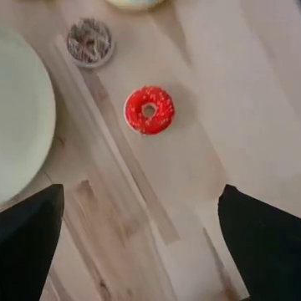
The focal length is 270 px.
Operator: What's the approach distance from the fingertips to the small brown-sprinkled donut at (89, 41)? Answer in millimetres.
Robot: 218mm
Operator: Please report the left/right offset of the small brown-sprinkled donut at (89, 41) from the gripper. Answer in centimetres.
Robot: left: 4.4cm
